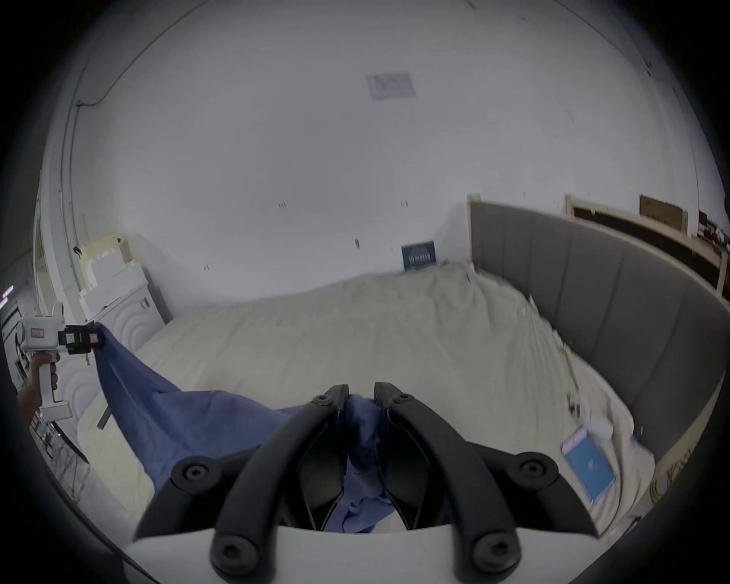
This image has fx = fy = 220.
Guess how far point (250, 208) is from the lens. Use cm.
About 100.7 centimeters
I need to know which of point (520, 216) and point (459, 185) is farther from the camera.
Point (459, 185)
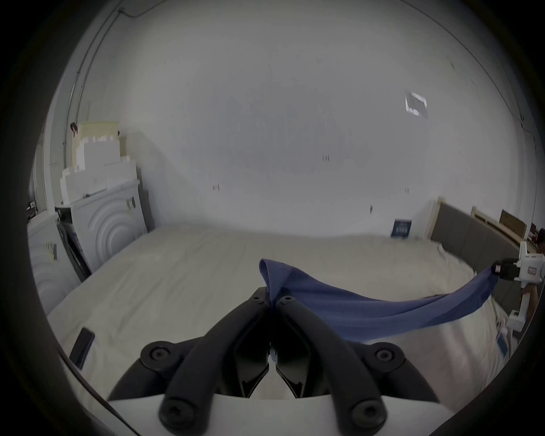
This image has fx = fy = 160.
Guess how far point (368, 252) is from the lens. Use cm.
About 73.4 centimeters
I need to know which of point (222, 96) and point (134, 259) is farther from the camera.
Point (222, 96)
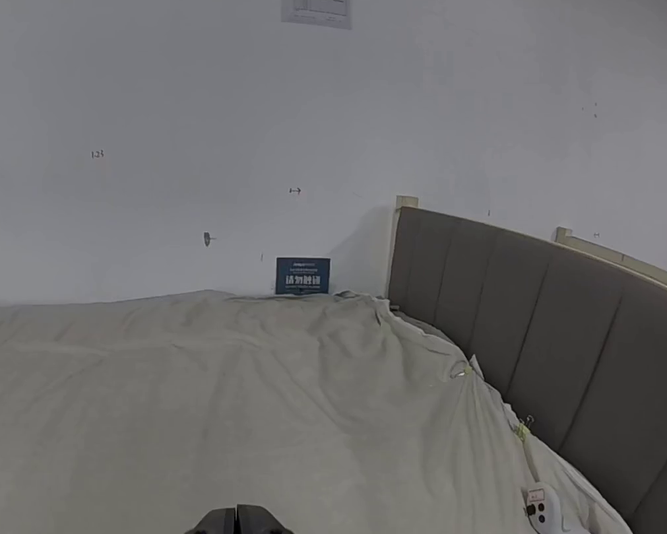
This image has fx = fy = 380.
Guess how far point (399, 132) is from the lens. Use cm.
About 122.9 centimeters
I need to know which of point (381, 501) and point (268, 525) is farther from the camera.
Point (381, 501)
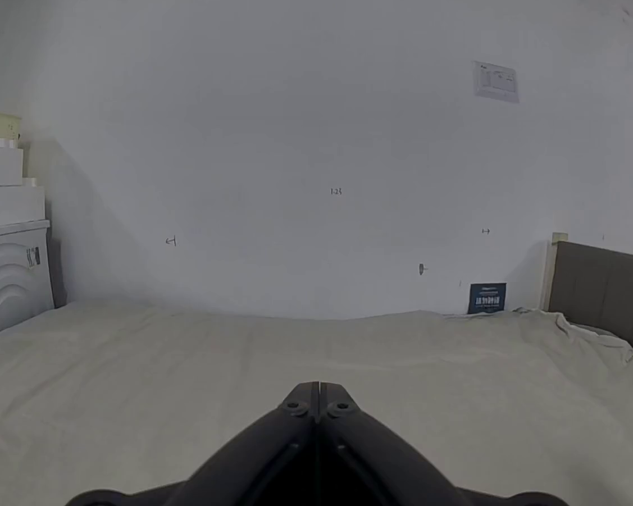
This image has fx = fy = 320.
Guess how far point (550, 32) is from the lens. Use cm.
About 100.8 centimeters
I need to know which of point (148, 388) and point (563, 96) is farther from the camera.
Point (563, 96)
